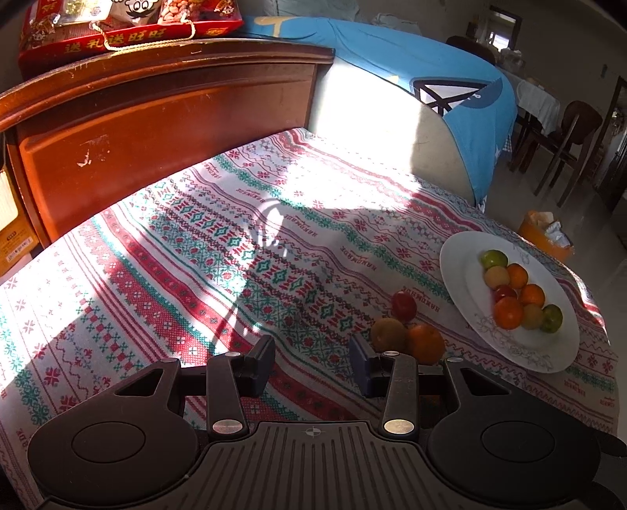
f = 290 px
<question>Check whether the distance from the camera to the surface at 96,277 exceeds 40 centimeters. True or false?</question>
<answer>False.</answer>
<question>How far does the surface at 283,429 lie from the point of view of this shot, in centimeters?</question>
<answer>Around 6 centimeters.</answer>
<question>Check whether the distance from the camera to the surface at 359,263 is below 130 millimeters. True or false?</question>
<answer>False.</answer>
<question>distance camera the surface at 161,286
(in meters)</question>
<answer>Around 0.21 meters.</answer>
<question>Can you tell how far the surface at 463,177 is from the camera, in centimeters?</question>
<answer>Around 39 centimeters.</answer>
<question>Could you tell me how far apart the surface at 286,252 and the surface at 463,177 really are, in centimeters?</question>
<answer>Around 31 centimeters.</answer>
